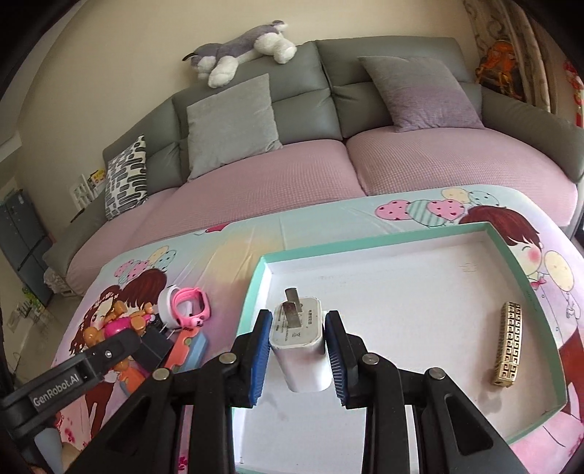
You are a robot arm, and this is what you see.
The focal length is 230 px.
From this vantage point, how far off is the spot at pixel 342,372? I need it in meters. The camera is 0.074 meters from the spot at pixel 342,372.
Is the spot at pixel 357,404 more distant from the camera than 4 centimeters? Yes.
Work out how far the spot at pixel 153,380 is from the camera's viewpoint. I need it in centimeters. I'd say 6.0 centimeters.
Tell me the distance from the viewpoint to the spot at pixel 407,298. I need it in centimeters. 20.0 centimeters, roughly.
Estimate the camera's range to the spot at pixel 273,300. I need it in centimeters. It's 25.0 centimeters away.
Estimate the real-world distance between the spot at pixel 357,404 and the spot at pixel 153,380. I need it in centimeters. That's roughly 7.4 centimeters.
